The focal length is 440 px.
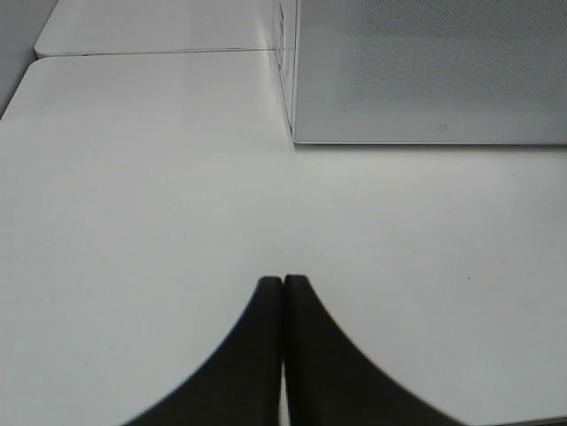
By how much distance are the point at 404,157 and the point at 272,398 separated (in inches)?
18.89

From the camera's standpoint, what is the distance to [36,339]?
366 mm

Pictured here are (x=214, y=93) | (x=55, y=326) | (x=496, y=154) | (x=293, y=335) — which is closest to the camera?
(x=293, y=335)

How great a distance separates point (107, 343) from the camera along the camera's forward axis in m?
0.363

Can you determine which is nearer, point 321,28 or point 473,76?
point 321,28

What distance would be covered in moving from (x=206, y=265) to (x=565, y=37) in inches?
16.52

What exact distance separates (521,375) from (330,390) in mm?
351

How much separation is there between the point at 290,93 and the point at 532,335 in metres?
0.333

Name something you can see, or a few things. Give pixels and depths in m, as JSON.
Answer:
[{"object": "microwave door", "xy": [434, 71], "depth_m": 0.456}]

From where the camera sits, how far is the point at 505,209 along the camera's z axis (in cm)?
46.3

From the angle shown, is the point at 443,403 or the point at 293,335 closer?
the point at 293,335

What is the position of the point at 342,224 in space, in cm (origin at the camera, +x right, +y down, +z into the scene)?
(6.2, 3.1, 44.9)

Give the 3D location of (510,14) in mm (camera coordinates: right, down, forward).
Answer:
(216, -169, 417)

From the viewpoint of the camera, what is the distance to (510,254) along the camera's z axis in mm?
424

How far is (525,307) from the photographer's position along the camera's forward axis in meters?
0.386

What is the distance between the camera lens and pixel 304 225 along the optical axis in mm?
449

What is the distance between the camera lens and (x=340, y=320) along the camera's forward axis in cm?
37.7

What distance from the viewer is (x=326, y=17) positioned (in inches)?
15.66
